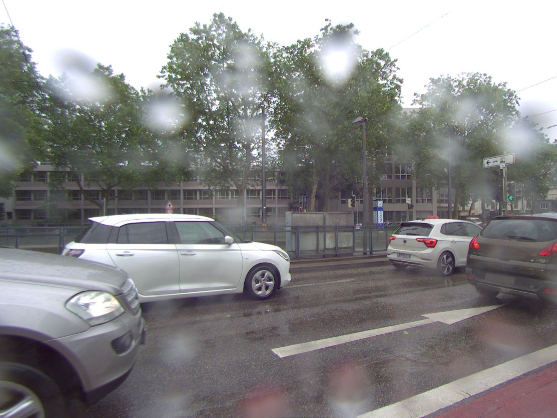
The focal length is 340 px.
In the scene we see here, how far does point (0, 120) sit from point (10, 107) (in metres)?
2.07

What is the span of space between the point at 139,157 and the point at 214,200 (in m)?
13.8

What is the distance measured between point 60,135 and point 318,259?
1760 inches

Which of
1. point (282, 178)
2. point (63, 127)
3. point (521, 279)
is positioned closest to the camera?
point (521, 279)

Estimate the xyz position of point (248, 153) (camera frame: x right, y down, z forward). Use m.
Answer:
(-3.23, -5.87, 38.14)

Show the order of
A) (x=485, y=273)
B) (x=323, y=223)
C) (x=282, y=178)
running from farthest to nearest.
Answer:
(x=282, y=178) → (x=323, y=223) → (x=485, y=273)

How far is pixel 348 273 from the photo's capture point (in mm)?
10880

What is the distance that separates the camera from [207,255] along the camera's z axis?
5719mm

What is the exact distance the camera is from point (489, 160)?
15.8m

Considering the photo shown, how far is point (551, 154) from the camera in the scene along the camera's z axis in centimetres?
6410

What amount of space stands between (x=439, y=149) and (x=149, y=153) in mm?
41608

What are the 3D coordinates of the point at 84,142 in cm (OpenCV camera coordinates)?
(-2414, -799, 4484)

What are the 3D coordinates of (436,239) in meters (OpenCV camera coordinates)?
(4.04, 0.75, 8.48)

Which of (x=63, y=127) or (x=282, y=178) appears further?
(x=282, y=178)

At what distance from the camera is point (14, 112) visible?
27.7m

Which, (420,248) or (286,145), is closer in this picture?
(420,248)

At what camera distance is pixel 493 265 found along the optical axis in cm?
536

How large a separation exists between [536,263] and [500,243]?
55 cm

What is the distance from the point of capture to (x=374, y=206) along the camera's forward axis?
37330 millimetres

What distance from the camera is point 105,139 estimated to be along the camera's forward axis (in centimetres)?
4564

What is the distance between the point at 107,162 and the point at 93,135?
11.4 ft

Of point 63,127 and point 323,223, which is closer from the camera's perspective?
point 323,223

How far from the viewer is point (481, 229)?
5.50m
